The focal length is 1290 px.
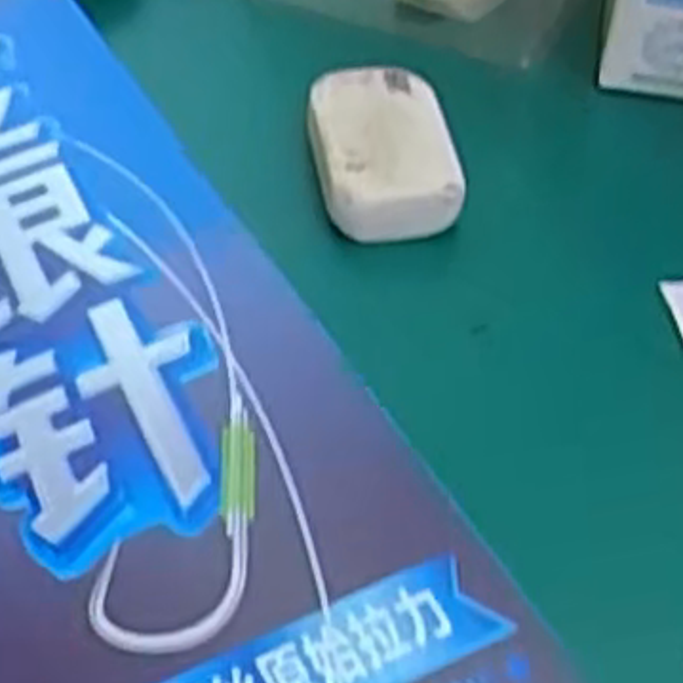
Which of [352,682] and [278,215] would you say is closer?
[352,682]

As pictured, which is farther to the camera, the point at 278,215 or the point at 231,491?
the point at 278,215

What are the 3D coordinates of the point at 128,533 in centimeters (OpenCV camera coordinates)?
(-3.2, 2.9, 19.7)

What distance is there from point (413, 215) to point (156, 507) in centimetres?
10.3

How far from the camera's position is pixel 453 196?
0.28 m

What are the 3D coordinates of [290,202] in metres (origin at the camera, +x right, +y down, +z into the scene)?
(-0.011, -0.031, 0.283)

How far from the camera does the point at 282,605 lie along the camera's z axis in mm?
188

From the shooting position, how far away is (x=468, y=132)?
31.3cm

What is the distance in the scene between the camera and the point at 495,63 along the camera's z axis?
32.8 cm

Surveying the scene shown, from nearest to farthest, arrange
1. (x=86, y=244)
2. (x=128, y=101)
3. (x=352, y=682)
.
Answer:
1. (x=352, y=682)
2. (x=86, y=244)
3. (x=128, y=101)

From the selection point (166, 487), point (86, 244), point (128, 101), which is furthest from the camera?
point (128, 101)

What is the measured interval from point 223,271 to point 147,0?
15.0 centimetres

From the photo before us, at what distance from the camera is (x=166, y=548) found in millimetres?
195

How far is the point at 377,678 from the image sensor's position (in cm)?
18.1

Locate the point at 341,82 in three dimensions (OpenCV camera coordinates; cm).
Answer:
(0.0, -6.0, 29.9)

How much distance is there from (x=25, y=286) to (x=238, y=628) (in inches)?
3.21

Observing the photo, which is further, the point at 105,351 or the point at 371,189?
the point at 371,189

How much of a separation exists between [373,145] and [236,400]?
0.09 m

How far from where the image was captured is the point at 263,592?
0.19 m

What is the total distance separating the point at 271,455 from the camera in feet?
0.69

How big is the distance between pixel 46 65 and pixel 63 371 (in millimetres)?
93

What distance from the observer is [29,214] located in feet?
0.81
